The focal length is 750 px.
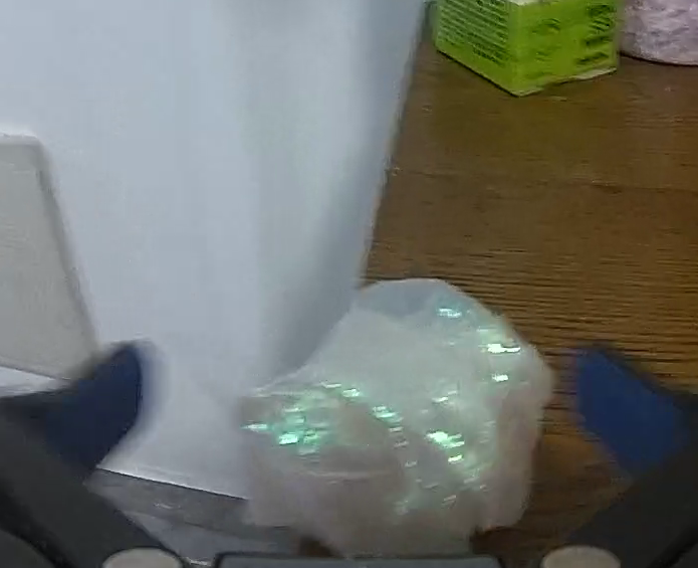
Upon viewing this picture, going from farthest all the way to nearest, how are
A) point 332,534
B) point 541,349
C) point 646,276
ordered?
point 646,276, point 541,349, point 332,534

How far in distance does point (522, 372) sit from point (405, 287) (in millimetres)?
31

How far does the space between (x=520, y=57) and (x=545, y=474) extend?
0.708 ft

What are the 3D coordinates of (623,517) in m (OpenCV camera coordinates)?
(0.028, 0.025, 0.072)

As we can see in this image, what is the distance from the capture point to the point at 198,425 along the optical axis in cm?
86.9

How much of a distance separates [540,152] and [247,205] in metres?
0.374

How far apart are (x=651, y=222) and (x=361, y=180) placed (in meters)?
0.358

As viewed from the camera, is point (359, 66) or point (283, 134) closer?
point (359, 66)

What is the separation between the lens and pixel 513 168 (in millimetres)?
301

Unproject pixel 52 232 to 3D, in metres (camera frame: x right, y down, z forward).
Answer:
(-0.294, -0.044, 0.705)

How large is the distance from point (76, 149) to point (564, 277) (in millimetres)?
517

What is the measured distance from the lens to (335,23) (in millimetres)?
519

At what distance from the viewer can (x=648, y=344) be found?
0.223 m

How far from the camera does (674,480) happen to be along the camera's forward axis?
7.8 centimetres

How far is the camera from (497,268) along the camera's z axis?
25.4cm

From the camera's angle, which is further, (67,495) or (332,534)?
(332,534)

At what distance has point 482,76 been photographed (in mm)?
364

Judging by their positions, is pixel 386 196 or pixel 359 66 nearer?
pixel 386 196

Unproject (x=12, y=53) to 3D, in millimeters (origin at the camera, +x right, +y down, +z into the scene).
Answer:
(-296, -191, 585)

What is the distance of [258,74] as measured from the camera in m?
0.559

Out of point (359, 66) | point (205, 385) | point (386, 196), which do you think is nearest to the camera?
point (386, 196)

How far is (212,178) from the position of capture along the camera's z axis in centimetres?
63.3

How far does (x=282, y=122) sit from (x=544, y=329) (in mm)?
397
